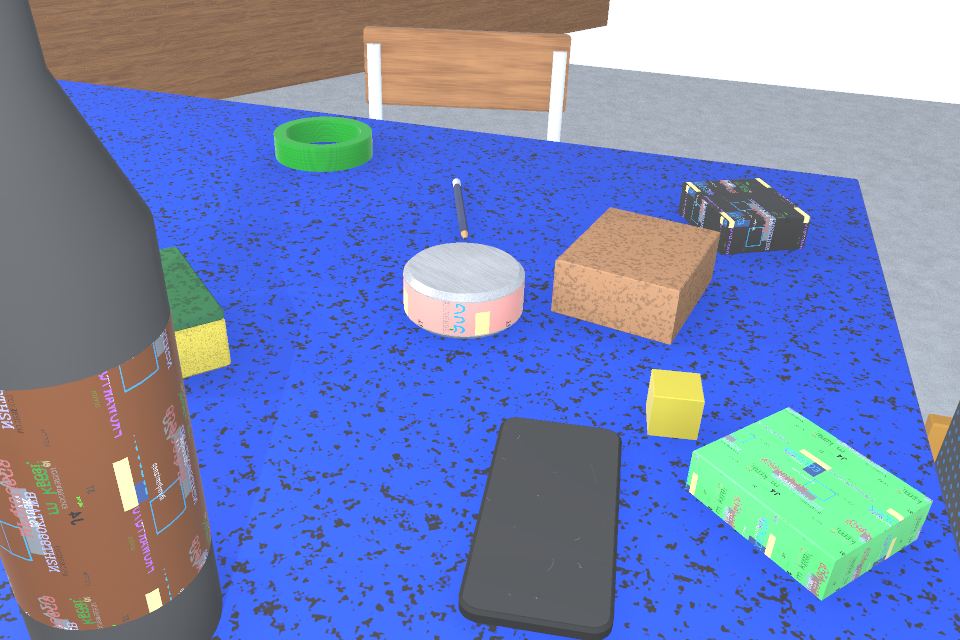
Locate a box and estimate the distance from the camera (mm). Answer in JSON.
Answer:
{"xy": [744, 215], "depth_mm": 693}

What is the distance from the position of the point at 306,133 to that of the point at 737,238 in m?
0.458

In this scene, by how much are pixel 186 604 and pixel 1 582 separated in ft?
0.362

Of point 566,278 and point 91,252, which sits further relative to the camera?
point 566,278

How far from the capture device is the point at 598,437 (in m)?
0.475

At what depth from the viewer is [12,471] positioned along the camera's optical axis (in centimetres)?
27.7

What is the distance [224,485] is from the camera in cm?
44.4

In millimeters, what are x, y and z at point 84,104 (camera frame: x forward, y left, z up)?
(985, 460, 251)

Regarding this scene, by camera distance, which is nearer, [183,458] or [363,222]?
[183,458]

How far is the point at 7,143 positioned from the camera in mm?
239

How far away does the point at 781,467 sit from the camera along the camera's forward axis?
1.406 feet

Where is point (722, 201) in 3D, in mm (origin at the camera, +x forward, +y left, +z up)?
(717, -206, 100)

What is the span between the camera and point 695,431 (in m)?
0.485

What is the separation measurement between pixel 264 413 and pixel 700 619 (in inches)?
10.49

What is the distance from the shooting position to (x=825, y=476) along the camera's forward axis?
1.390ft

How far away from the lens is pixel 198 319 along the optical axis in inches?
20.05

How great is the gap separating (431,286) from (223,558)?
0.753ft
